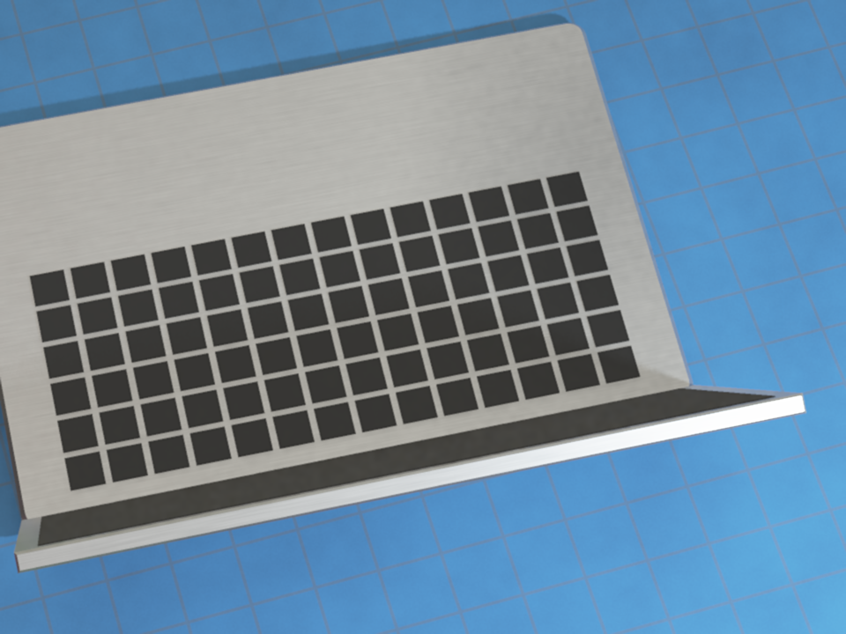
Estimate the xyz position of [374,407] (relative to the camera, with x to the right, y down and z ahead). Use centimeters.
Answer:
(-2.2, 4.1, 127.2)

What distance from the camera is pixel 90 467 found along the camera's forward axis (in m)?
1.255

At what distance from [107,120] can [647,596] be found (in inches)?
13.58

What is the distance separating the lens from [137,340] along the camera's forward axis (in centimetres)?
128.5

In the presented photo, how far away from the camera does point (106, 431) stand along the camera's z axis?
1263 mm

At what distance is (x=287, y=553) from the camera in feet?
4.107

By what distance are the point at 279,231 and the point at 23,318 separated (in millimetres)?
126

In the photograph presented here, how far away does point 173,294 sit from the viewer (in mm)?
1296

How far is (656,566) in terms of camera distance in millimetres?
1253

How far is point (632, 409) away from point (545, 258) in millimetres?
146

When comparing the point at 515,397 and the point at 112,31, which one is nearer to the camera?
the point at 515,397

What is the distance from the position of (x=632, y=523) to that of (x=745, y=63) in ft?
0.834

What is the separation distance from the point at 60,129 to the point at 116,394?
0.473 feet

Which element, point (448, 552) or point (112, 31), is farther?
point (112, 31)

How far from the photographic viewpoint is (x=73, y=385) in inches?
50.14

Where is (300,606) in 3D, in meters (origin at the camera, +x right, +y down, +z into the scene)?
(-0.054, 0.128, 1.240)

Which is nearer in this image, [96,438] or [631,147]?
[96,438]

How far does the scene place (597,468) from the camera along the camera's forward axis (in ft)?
4.183

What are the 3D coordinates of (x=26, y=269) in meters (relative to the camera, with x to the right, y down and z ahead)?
(-0.184, -0.022, 1.302)

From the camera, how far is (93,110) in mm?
1343

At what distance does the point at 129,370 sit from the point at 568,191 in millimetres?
224
